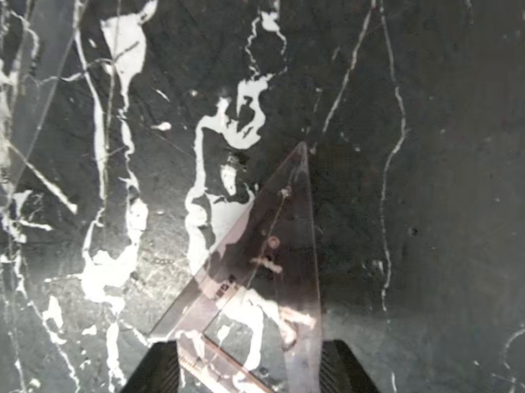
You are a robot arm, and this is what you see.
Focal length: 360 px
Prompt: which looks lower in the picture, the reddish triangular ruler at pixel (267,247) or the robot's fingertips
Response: the robot's fingertips

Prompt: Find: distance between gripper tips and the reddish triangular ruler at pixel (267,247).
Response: about 0.036 m

